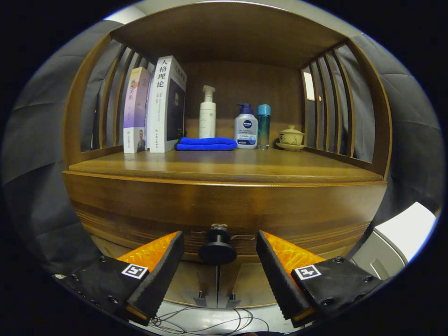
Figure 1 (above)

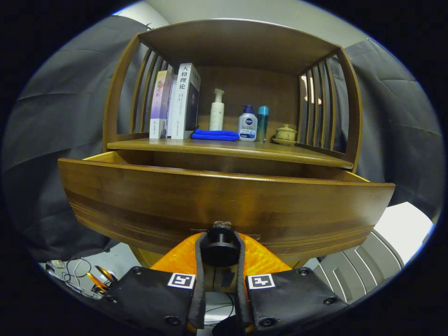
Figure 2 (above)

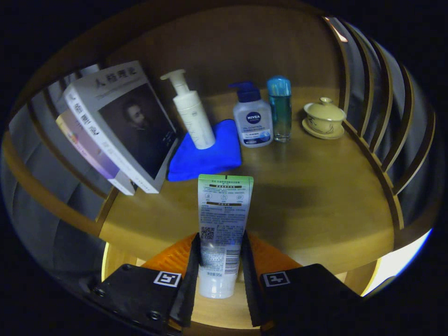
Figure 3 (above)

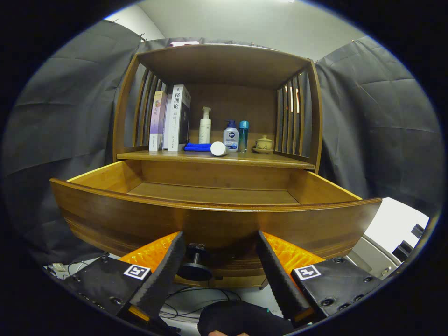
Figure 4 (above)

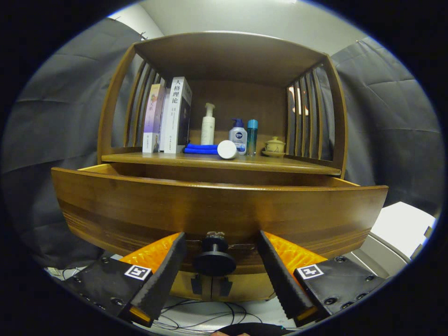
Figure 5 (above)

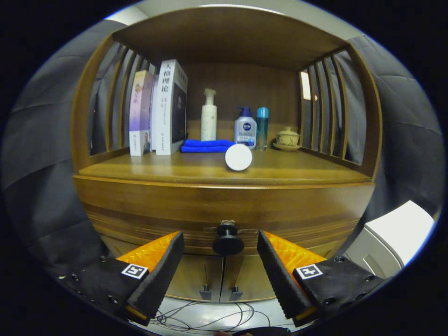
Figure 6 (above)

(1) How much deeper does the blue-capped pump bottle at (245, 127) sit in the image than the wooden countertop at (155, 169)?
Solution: 0.192 m.
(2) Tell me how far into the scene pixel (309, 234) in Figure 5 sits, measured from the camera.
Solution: 0.140 m.
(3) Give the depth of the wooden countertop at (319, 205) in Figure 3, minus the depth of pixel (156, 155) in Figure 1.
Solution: -0.089 m.
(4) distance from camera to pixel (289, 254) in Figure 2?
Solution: 0.156 m.
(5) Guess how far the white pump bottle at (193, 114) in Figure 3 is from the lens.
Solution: 0.239 m.
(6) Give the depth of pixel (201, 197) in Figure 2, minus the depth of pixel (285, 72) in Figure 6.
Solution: -0.298 m.
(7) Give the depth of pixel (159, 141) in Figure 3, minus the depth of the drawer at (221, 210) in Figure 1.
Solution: 0.124 m.
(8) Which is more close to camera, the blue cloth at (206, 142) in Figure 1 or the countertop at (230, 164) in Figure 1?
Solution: The countertop.
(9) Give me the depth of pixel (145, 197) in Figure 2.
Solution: 0.141 m.
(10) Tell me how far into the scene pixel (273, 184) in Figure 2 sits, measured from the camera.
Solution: 0.132 m.
